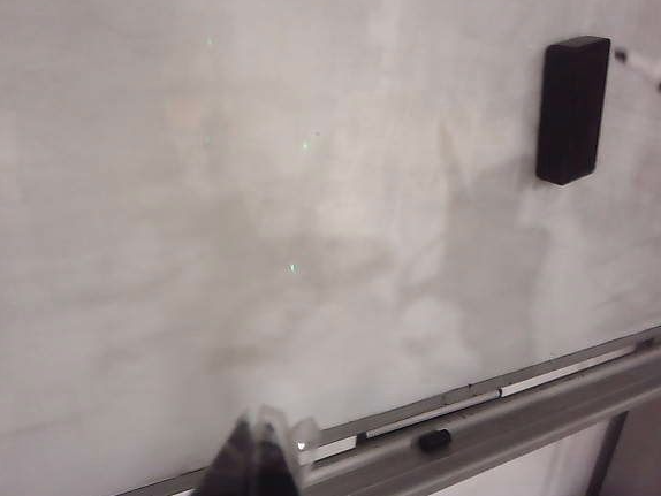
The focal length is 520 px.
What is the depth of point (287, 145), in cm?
37.0
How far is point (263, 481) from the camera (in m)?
0.183
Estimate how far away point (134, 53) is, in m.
0.304
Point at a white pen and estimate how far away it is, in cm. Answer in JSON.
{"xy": [431, 414], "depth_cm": 56.6}
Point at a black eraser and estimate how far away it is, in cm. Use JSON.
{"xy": [571, 109], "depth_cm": 45.0}
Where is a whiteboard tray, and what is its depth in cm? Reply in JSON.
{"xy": [546, 406], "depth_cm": 62.0}
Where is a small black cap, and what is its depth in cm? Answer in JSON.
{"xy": [433, 439], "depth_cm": 54.6}
